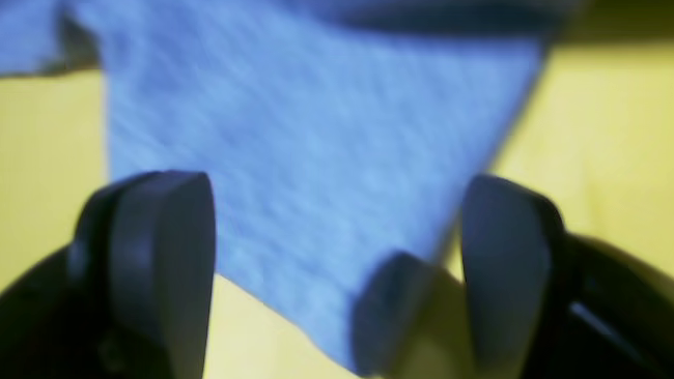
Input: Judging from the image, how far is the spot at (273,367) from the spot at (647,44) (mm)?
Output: 140
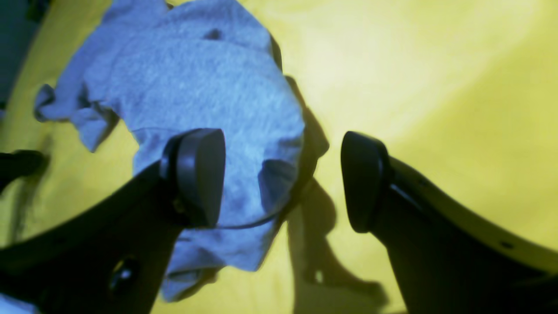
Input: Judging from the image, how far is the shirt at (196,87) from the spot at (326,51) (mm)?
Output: 107
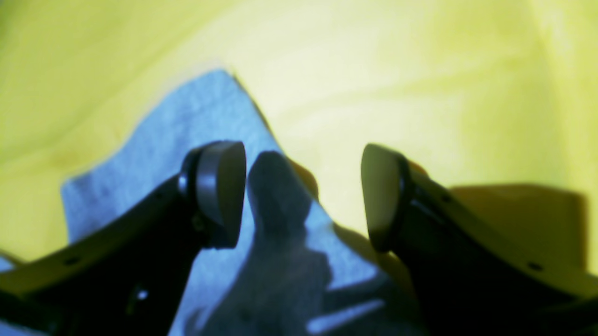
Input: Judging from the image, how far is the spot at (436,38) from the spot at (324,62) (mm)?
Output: 53
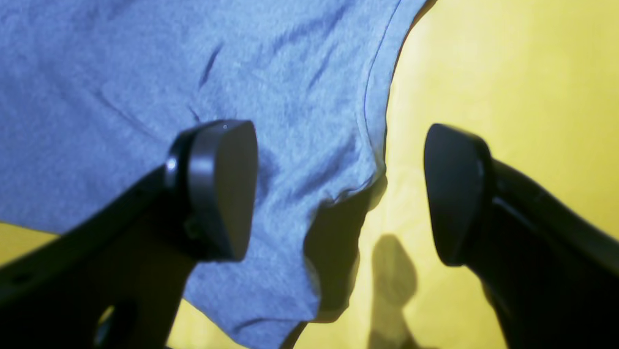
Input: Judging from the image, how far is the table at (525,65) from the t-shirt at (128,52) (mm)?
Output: 352
